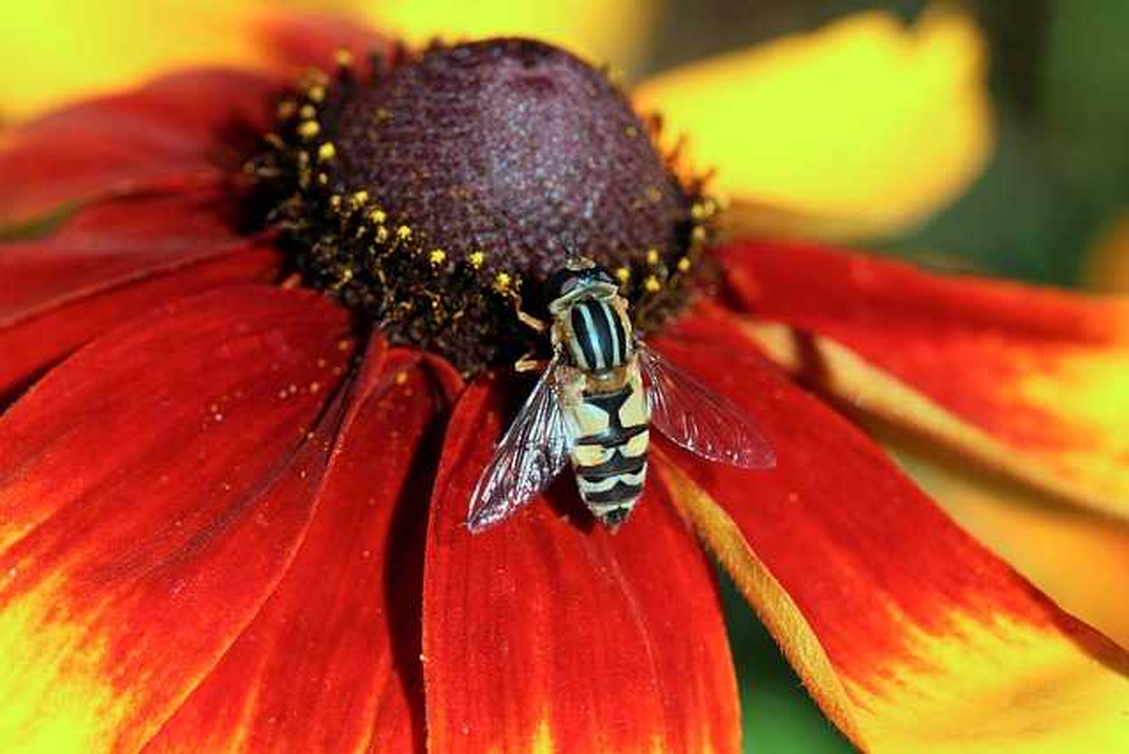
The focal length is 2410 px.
Give me the range from the camera to the flower disc florets at 475,191. -> 11.3cm
real length of the flower disc florets at 475,191? -> 2.2cm
